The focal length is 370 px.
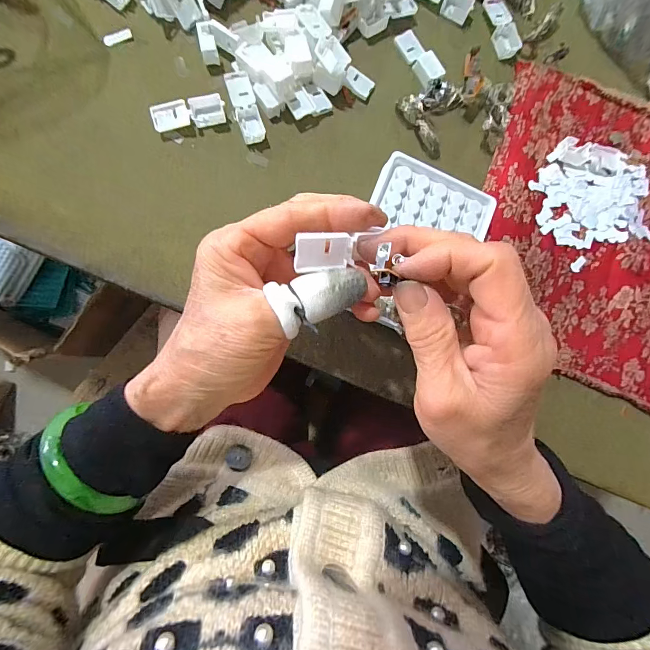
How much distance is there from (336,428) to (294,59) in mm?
384

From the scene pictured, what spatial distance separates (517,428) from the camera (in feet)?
0.541

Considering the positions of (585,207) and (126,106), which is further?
(585,207)

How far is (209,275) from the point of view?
17.9 cm

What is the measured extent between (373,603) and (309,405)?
292 millimetres

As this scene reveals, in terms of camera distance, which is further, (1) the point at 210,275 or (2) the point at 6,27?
(2) the point at 6,27

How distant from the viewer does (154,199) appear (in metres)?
0.291

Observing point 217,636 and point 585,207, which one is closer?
point 217,636

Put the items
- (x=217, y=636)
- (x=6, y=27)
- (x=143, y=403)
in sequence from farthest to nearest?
1. (x=6, y=27)
2. (x=143, y=403)
3. (x=217, y=636)

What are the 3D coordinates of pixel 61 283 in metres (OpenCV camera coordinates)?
(-0.565, -0.089, 0.787)

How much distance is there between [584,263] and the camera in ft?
1.072

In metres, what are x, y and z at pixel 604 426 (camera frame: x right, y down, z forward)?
(0.248, 0.090, 0.326)

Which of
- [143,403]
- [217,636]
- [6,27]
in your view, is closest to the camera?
[217,636]

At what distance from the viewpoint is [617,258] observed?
329 mm

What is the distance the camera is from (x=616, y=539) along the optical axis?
237 mm

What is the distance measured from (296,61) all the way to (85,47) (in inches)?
6.71

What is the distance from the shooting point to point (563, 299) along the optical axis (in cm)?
32.5

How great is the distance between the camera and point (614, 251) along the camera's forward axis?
0.328 m

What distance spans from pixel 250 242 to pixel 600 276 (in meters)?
0.319

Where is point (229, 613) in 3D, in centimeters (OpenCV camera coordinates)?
(-4.3, 13.0, 16.6)

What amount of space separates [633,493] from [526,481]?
23.2 cm

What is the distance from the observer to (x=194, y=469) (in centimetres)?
31.1

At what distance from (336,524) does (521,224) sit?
284 millimetres
